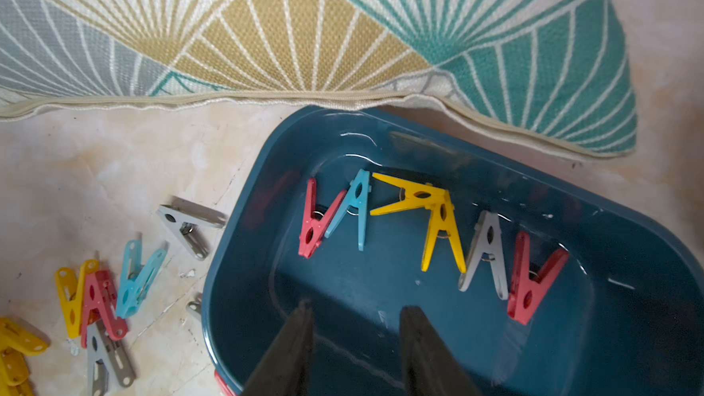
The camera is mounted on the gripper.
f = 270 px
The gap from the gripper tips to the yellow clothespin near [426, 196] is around 124 mm.
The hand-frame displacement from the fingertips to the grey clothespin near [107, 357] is 196 mm left, 126 mm down and 66 mm forward.
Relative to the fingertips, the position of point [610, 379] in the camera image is lower.
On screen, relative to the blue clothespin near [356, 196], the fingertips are lower.
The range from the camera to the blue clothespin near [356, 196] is 208 mm.
